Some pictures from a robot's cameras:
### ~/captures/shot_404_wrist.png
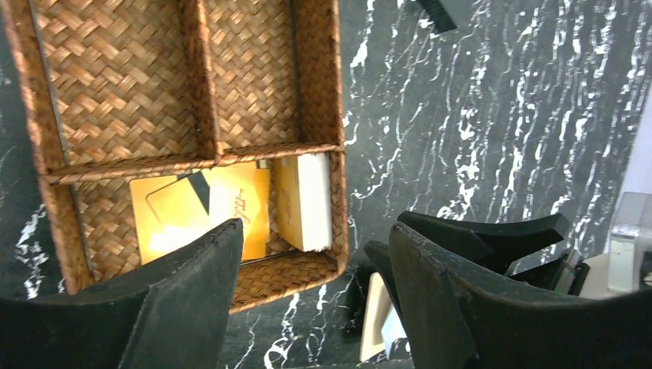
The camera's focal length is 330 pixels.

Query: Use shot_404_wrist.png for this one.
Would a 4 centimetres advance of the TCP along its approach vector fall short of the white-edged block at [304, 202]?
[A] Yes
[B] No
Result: A
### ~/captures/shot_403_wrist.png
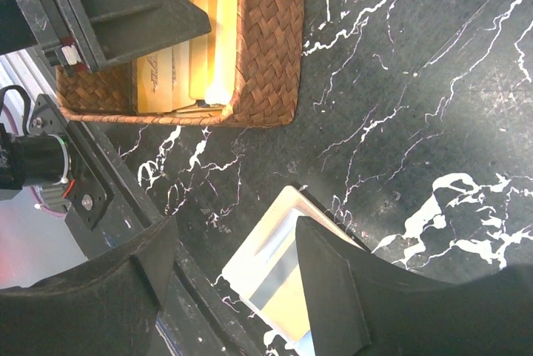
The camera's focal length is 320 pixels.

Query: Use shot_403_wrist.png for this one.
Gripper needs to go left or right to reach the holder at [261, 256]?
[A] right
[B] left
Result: A
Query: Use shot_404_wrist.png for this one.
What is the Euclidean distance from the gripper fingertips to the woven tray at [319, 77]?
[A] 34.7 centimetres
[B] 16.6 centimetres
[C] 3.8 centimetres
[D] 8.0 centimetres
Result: B
